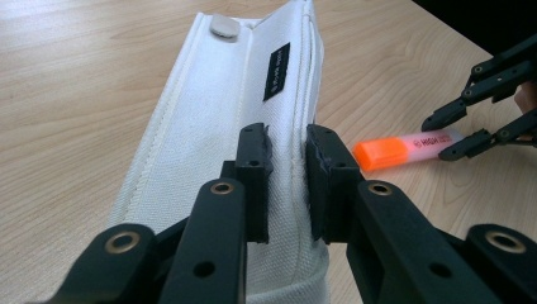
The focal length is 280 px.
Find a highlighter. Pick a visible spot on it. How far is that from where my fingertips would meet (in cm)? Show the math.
Where the fingertips would meet: pixel (293, 157), depth ≈ 11.2 cm
Highlighter: pixel (386, 152), depth ≈ 22.2 cm
Forward = object depth - fingertip depth = 22.2 - 11.2 = 11.0 cm
Right of the fingertips ≈ 8.6 cm
Down from the fingertips ≈ -0.2 cm
Distance = sqrt(forward^2 + right^2 + down^2) = sqrt(11.0^2 + 8.6^2 + (-0.2)^2) = 14.0 cm
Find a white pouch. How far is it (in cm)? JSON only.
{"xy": [226, 93], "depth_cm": 21.1}
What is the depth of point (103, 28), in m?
0.23
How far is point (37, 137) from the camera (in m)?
0.16
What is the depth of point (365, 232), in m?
0.07
